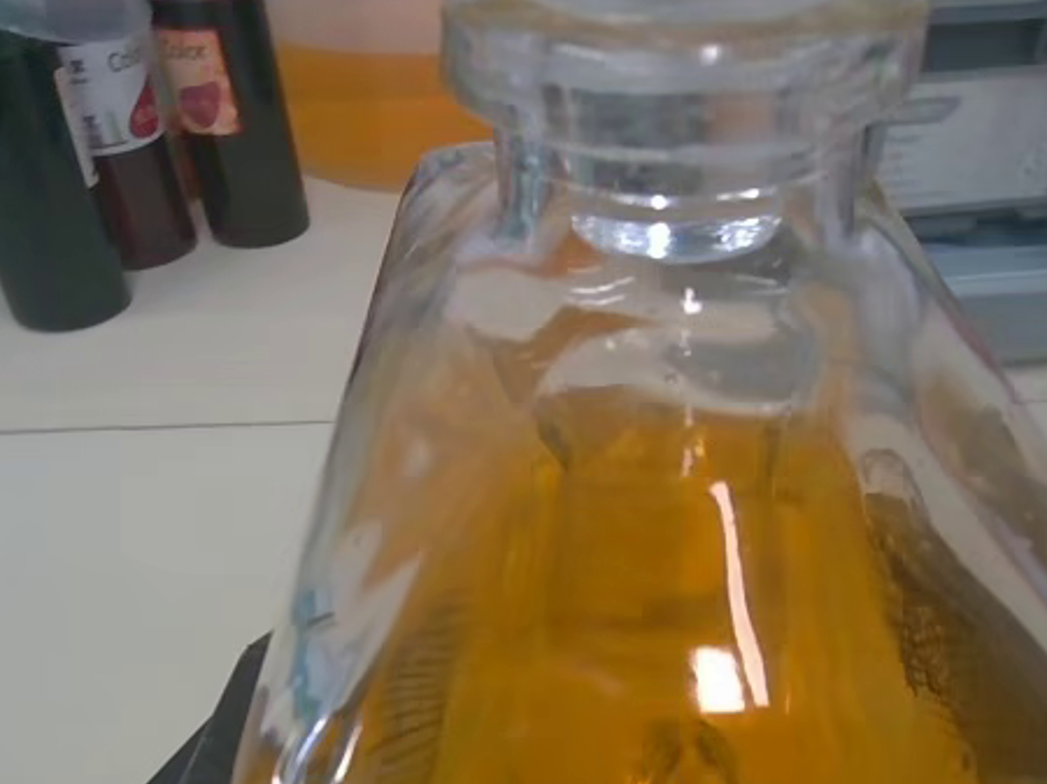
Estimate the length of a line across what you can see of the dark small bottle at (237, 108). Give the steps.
Physical size ~ 3.5 cm
Opposite edges: (181, 121), (281, 99)
Size in the image = sqrt((281 - 181)**2 + (121 - 99)**2) = 102 px
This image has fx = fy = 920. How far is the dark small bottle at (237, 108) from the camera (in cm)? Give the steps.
Distance = focal length * physical size / size in the image = 920 * 3.5 / 102 = 31.6 cm
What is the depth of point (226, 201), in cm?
32.7
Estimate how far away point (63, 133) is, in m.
0.269
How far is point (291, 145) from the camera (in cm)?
33.4
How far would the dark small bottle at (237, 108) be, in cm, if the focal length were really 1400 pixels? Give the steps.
Distance = focal length * physical size / size in the image = 1400 * 3.5 / 102 = 48.0 cm
